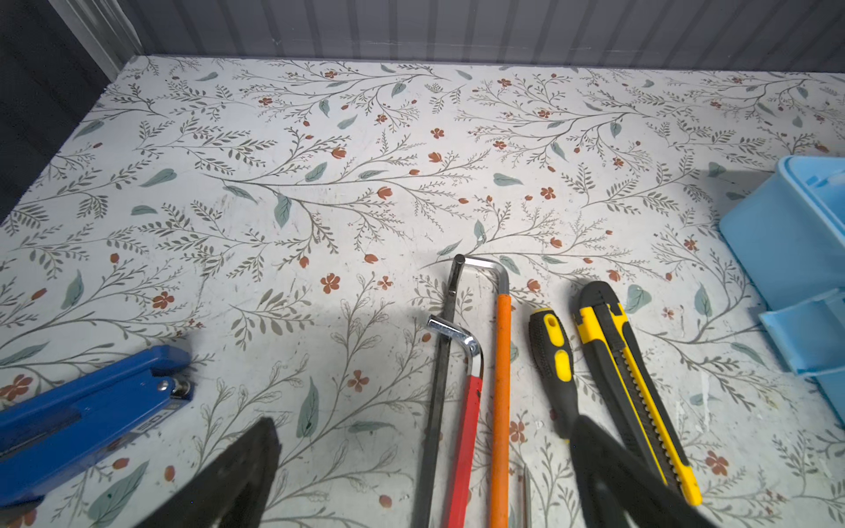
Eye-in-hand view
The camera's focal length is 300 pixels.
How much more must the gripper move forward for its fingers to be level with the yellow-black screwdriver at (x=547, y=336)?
For the fingertips to be even with the yellow-black screwdriver, the arm must advance 0.107 m.

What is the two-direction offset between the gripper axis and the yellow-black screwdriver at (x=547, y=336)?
The alignment correction needed for the yellow-black screwdriver at (x=547, y=336) in the tool frame is 0.091 m right and 0.052 m down.

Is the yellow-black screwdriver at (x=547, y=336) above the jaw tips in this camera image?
Yes.

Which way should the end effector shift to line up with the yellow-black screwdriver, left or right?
In this image, the yellow-black screwdriver sits on the gripper's right.

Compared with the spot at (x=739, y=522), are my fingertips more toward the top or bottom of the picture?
The fingertips are nearer the top of the picture than the spot at (x=739, y=522).

